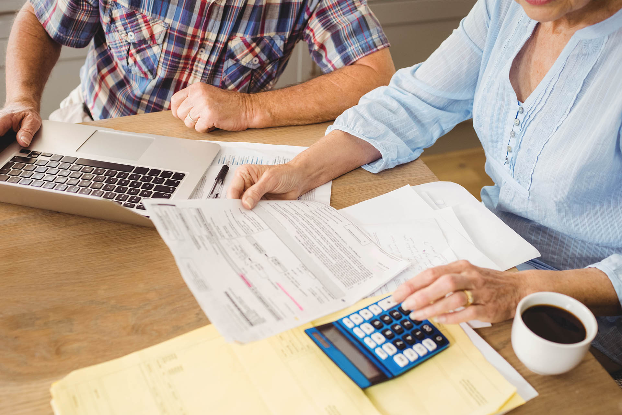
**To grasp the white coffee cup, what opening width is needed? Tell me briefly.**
8.3 cm or so.

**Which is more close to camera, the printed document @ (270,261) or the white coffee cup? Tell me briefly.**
The white coffee cup is closer to the camera.

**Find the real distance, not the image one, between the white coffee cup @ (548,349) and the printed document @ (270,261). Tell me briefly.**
approx 30.2 cm

